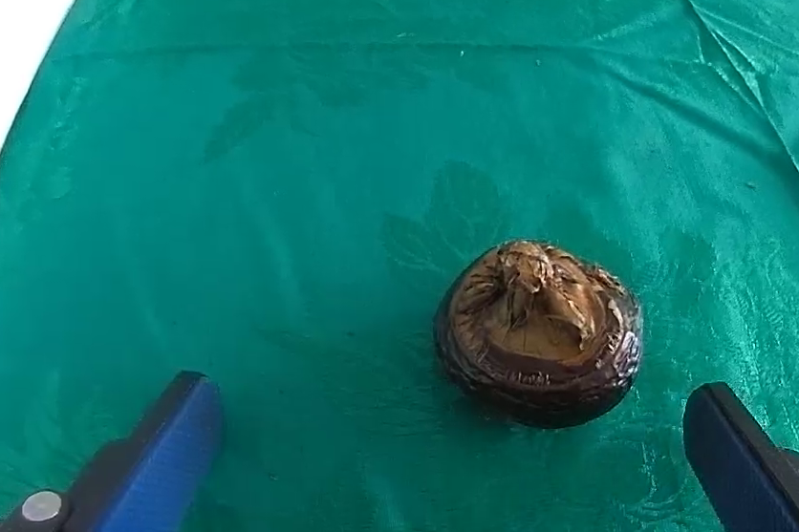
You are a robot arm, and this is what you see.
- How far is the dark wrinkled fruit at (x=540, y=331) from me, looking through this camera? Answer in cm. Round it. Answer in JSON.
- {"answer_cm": 10}
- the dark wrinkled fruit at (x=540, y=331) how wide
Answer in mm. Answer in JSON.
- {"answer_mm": 38}
